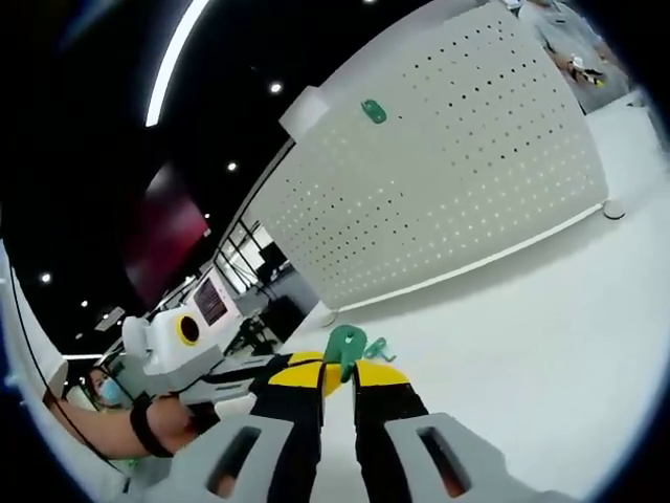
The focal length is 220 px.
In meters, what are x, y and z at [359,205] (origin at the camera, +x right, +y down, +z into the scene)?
(0.038, -0.097, 0.394)

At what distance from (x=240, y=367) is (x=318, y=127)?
0.38m

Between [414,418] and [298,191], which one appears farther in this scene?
[298,191]

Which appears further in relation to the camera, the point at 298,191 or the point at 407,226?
the point at 298,191

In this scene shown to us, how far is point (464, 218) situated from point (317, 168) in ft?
0.90

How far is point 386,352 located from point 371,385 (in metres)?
0.27

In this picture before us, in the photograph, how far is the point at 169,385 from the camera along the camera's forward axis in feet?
0.36

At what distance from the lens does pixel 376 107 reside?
0.28m

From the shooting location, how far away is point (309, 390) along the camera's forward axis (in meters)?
0.08

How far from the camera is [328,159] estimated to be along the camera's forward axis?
0.37m

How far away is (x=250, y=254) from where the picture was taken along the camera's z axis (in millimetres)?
5251

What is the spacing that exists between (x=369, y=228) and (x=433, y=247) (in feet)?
0.41

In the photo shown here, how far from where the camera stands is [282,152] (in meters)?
3.76

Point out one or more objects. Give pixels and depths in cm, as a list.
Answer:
- board [450, 178]: 29.2 cm

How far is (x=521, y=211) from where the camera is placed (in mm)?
253

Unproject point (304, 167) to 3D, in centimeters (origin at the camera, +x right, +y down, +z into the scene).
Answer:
(-6.8, -18.0, 40.2)

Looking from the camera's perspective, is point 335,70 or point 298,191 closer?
point 298,191

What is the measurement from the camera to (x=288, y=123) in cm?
261.9
